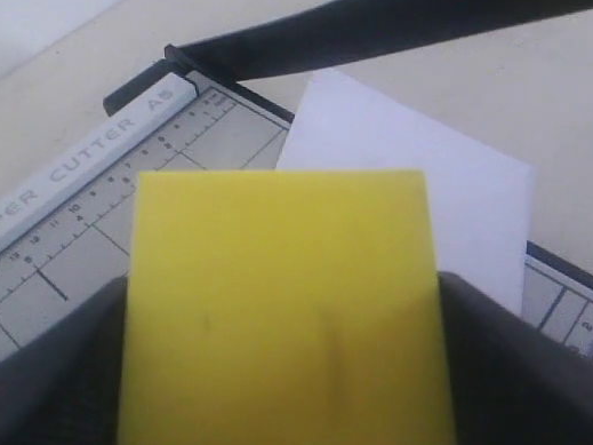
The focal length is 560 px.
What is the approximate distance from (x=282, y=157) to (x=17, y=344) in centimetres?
17.7

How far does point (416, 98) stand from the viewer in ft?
1.04

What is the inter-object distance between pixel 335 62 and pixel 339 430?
15.0 centimetres

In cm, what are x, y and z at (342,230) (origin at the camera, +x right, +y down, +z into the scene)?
(0.9, 0.2, 11.7)

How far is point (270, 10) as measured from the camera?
0.37m

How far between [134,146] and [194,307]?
0.17 m

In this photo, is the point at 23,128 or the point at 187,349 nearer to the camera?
the point at 187,349

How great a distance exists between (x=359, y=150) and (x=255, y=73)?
62 millimetres

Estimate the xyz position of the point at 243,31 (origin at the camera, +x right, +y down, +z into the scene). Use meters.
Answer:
(-0.024, -0.088, 0.253)

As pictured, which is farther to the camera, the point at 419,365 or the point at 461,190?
the point at 461,190

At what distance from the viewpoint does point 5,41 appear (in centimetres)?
34.4

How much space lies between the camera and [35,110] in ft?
1.09

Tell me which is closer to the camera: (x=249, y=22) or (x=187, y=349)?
(x=187, y=349)

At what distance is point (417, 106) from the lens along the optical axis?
0.31m

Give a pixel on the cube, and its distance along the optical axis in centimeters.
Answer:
(286, 317), 11.0 centimeters

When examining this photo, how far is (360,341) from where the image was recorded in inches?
4.36

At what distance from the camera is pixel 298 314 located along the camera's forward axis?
111 mm

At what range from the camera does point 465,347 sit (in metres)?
0.10
